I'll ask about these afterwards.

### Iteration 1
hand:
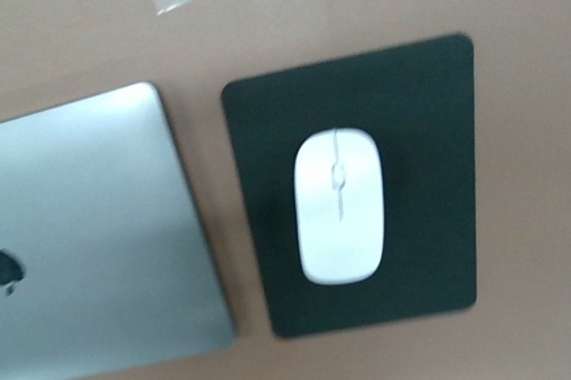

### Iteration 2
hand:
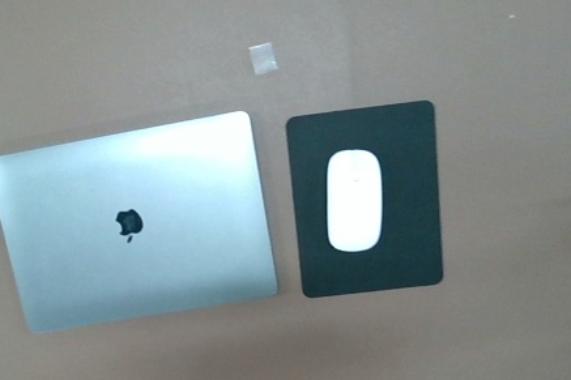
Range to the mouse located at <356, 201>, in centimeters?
56.9 cm
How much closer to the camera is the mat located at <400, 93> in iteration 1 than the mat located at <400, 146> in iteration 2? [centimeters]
22.7 cm
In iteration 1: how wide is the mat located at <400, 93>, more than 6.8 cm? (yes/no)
Yes
